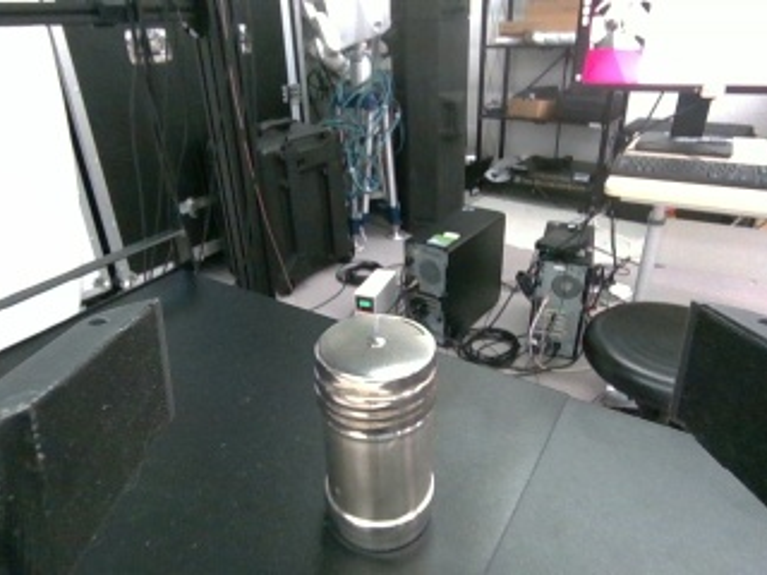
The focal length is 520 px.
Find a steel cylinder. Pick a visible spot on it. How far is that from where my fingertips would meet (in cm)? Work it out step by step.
Where the fingertips would meet: pixel (412, 316), depth ≈ 11.2 cm
Steel cylinder: pixel (377, 348), depth ≈ 17.2 cm
Forward = object depth − fingertip depth = 17.2 − 11.2 = 6.0 cm
Right of the fingertips ≈ -0.7 cm
Down from the fingertips ≈ 1.4 cm
Total distance = √(forward² + right² + down²) = √(6.0² + (-0.7)² + 1.4²) = 6.2 cm
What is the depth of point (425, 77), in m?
2.21
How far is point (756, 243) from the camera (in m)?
1.39
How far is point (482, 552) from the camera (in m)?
0.19
